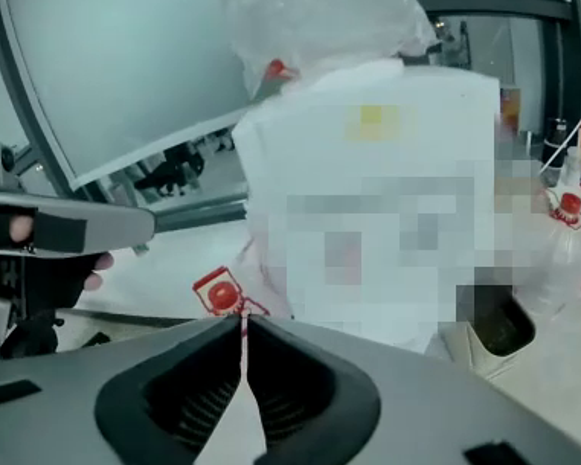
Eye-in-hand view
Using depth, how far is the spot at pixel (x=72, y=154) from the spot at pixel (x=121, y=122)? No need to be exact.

43 centimetres

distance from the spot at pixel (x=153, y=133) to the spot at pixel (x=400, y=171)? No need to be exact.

97 centimetres

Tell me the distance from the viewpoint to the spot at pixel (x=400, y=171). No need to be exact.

24 centimetres

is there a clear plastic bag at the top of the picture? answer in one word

yes

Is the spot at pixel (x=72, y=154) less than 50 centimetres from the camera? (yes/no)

no

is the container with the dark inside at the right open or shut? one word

open

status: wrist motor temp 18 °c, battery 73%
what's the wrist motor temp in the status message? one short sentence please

the wrist motor temp is 18 °c.

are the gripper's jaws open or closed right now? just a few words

closed, tips touching

